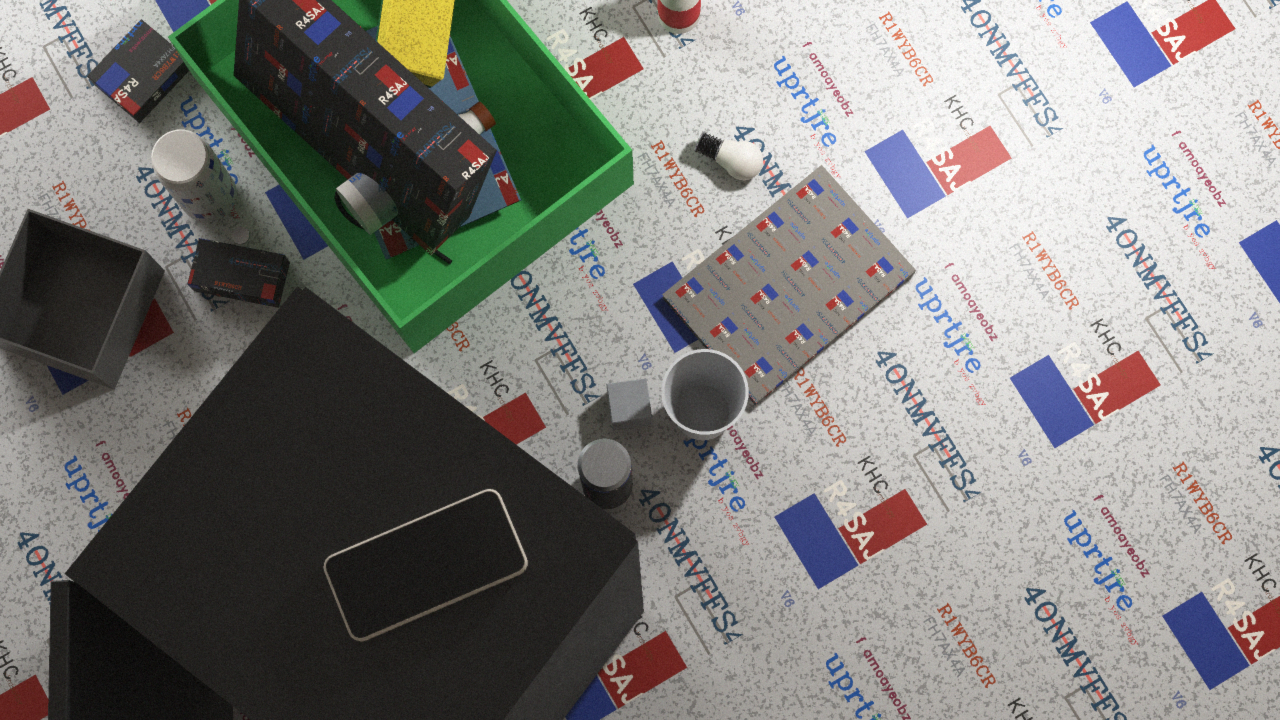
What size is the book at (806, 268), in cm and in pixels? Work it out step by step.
Real span ≈ 22.2 cm
Opposite edges: (710, 348), (868, 217)
Apparent span = √((868 − 710)² + (348 − 217)²) = 205 px
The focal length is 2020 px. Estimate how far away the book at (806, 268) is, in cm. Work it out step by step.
Distance = focal length × real span / apparent span = 2020 × 22.2 / 205 = 218.8 cm
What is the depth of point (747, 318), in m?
2.144
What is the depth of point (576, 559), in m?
1.510
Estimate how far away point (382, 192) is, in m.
2.082
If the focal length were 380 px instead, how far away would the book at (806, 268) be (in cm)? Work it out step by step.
Distance = focal length × real span / apparent span = 380 × 22.2 / 205 = 41.2 cm
